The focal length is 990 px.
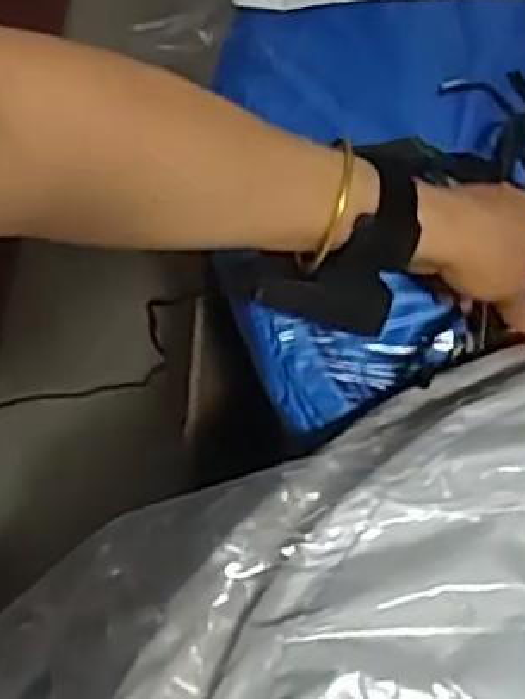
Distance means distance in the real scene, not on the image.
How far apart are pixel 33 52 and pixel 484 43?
0.348 metres

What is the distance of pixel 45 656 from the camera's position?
0.547 meters

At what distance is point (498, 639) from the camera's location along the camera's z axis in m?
0.456

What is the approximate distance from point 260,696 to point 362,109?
336 mm

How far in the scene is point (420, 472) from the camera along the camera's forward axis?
1.554ft

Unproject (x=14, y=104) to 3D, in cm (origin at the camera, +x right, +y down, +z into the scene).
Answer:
(-8.2, -8.2, 33.0)

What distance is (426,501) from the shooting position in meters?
0.474

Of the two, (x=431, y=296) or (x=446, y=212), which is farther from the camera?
(x=431, y=296)

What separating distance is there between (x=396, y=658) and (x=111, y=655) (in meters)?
0.140

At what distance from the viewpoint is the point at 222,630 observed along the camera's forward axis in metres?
0.498

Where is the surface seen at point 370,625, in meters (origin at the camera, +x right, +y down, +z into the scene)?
(0.049, 0.120, 0.458)

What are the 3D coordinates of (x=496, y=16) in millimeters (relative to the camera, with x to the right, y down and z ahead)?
(149, -212, 596)

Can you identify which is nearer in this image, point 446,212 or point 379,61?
point 446,212

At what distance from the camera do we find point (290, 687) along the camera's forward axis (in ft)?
1.501

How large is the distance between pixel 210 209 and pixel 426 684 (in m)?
0.228

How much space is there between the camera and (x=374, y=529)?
18.75 inches

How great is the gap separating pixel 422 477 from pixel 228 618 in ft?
0.378

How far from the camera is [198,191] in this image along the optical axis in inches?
14.91

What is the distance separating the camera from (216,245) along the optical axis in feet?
1.372

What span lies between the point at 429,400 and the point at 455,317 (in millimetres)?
74
